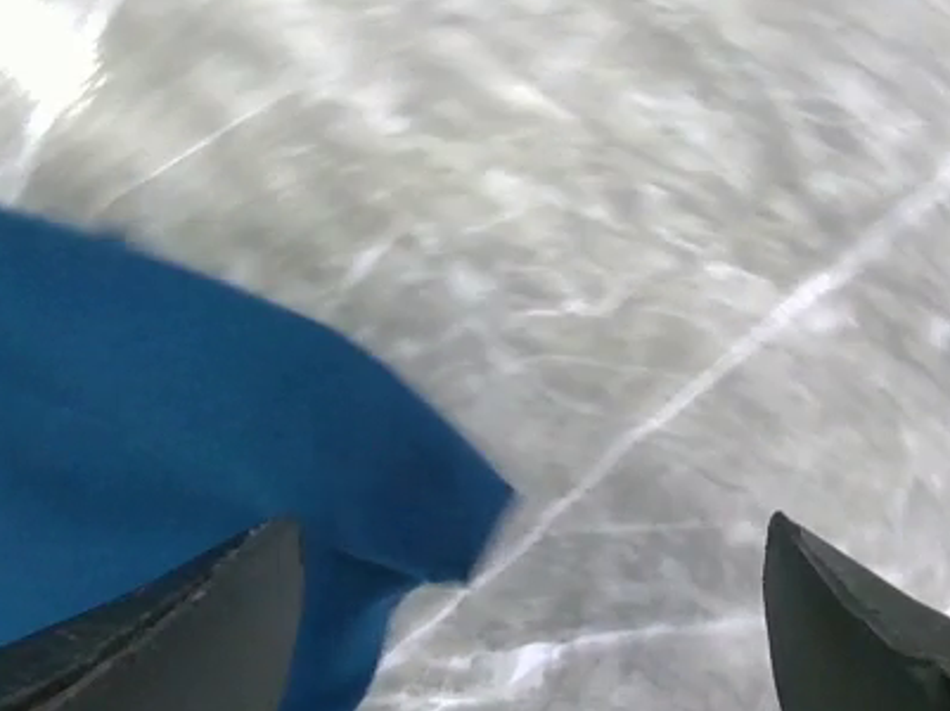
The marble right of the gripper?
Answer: yes
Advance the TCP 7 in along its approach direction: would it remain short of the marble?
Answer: no
